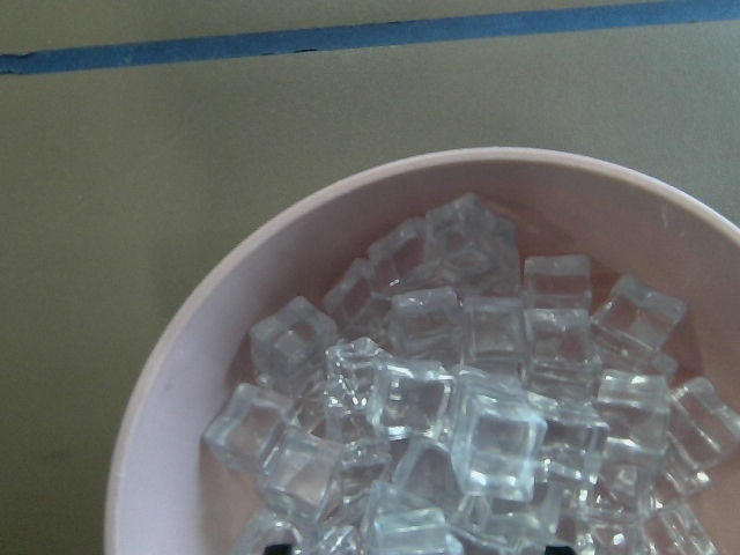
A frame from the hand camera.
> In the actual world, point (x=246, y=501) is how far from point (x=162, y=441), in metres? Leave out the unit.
0.058
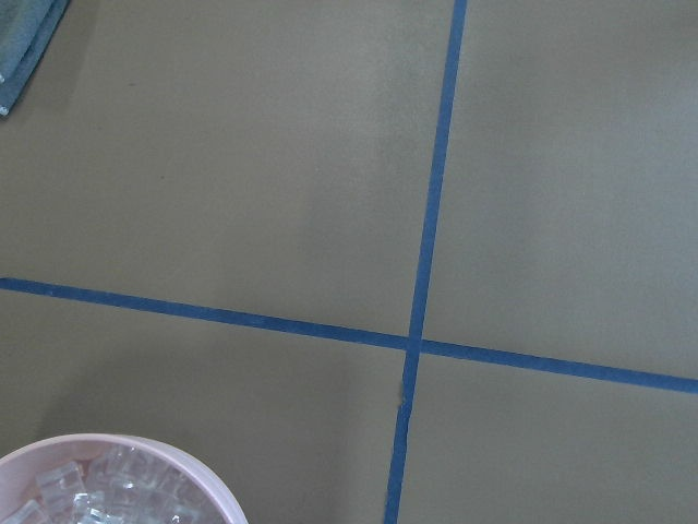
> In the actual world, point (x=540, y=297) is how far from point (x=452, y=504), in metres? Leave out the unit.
0.164
